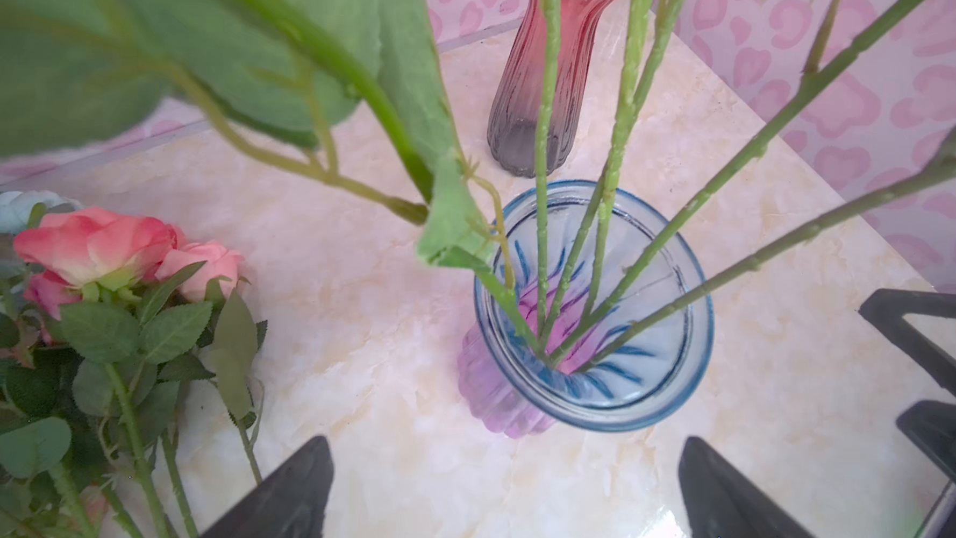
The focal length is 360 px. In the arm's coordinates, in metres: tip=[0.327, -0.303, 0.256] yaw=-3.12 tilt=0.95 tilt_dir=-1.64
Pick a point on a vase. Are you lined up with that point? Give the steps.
Vase: pixel (511, 135)
Spot straight below the gripper: (462, 455)
Gap right in the image ≈ 0.038 m
Gap up in the image ≈ 0.285 m
Image right, in the arm's axes = (cos(yaw), sin(yaw)) = (cos(-3.12), sin(-3.12)) = (-1.000, -0.022)
Image up, in the arm's axes = (-sin(yaw), cos(yaw)) = (0.022, -1.000)
Move = gap right × image right + gap up × image up = 0.038 × (-1.000, -0.022) + 0.285 × (0.022, -1.000) = (-0.032, -0.286) m
New position = tip + move = (0.327, -0.303) + (-0.032, -0.286) = (0.295, -0.589) m
Length of the move = √((-0.032)² + (-0.286)²) = 0.288 m
Lined up (within 0.02 m)? 0.288 ≥ 0.02, so no
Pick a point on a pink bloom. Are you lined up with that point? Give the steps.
Pink bloom: pixel (94, 245)
Spot straight below the gripper: (462, 455)
Gap right in the image ≈ -0.277 m
Gap up in the image ≈ 0.131 m
Image right, in the arm's axes = (cos(yaw), sin(yaw)) = (cos(-3.12), sin(-3.12)) = (-1.000, -0.022)
Image up, in the arm's axes = (-sin(yaw), cos(yaw)) = (0.022, -1.000)
Move = gap right × image right + gap up × image up = -0.277 × (-1.000, -0.022) + 0.131 × (0.022, -1.000) = (0.280, -0.125) m
New position = tip + move = (0.327, -0.303) + (0.280, -0.125) = (0.607, -0.428) m
Length of the move = √(0.280² + (-0.125)²) = 0.307 m
Lined up (within 0.02 m)? 0.307 ≥ 0.02, so no
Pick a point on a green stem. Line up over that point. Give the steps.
Green stem: pixel (141, 469)
Spot straight below the gripper: (462, 455)
Gap right in the image ≈ -0.219 m
Gap up in the image ≈ -0.005 m
Image right, in the arm's axes = (cos(yaw), sin(yaw)) = (cos(-3.12), sin(-3.12)) = (-1.000, -0.022)
Image up, in the arm's axes = (-sin(yaw), cos(yaw)) = (0.022, -1.000)
Move = gap right × image right + gap up × image up = -0.219 × (-1.000, -0.022) + (-0.005) × (0.022, -1.000) = (0.219, 0.010) m
New position = tip + move = (0.327, -0.303) + (0.219, 0.010) = (0.546, -0.293) m
Length of the move = √(0.219² + 0.010²) = 0.219 m
Lined up already (within 0.02 m)? 0.219 ≥ 0.02, so no
